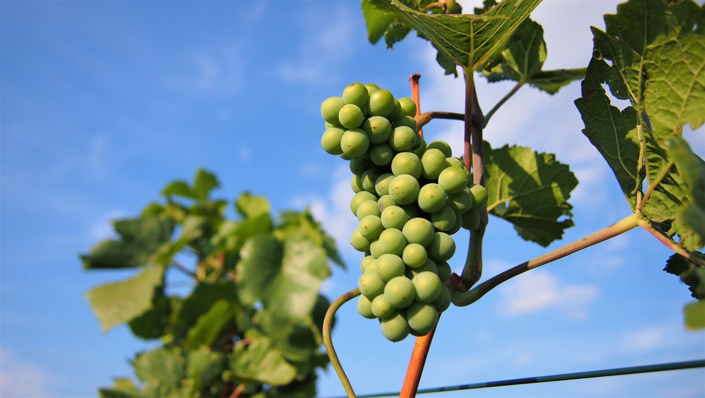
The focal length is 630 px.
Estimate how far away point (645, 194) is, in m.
0.30
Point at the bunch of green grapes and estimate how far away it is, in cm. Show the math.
Location: (399, 207)
Edge pixels: (373, 84), (426, 332)
Size in pixels = √((426 - 373)² + (332 - 84)²) = 254 px
Actual size ≈ 11.2 cm
Depth = focal length · actual size / size in pixels = 630 · 11.2 / 254 = 27.8 cm
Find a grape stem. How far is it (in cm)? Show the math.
Location: (544, 259)
Edge pixels: (453, 301), (637, 218)
Size in pixels = √((637 - 453)² + (301 - 218)²) = 202 px
Actual size ≈ 9.5 cm
Depth = focal length · actual size / size in pixels = 630 · 9.5 / 202 = 29.6 cm
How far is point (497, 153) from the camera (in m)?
0.43
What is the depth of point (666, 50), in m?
0.27
